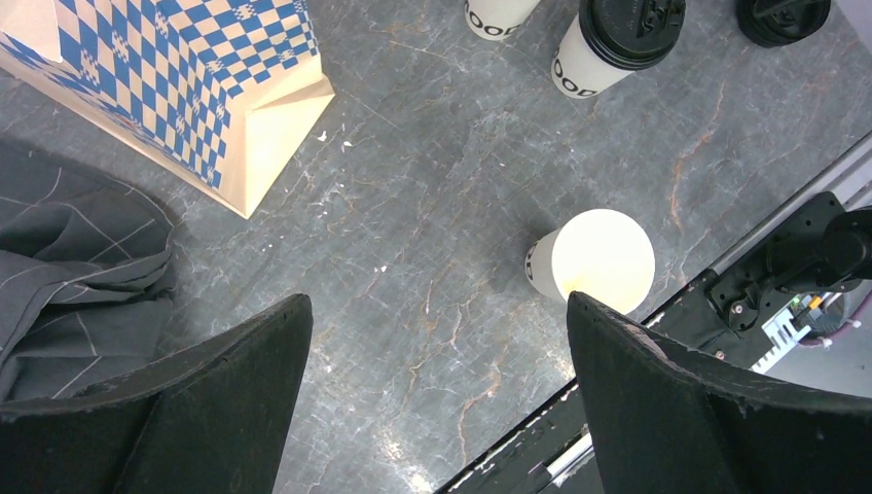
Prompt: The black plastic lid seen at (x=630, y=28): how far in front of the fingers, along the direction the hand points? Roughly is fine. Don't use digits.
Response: Twenty-nine centimetres.

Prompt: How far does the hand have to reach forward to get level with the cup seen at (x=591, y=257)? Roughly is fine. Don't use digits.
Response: Fifteen centimetres.

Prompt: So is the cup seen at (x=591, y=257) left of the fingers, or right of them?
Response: Right.

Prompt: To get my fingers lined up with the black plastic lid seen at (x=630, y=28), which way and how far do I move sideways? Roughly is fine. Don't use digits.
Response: Right: sixteen centimetres.

